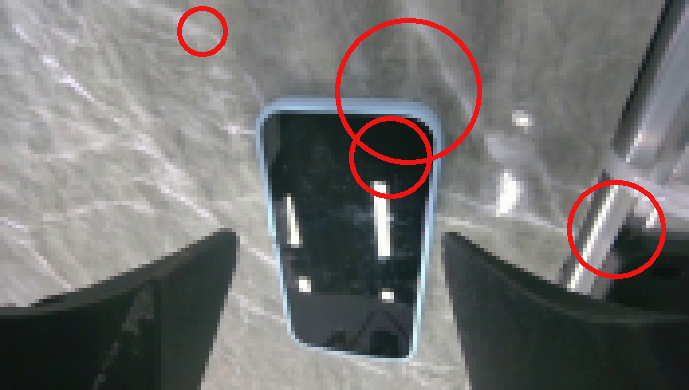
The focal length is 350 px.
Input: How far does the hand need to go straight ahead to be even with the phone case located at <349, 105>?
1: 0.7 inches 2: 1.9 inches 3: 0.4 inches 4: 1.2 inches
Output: 4
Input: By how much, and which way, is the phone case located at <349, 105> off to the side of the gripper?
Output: right: 0.2 inches
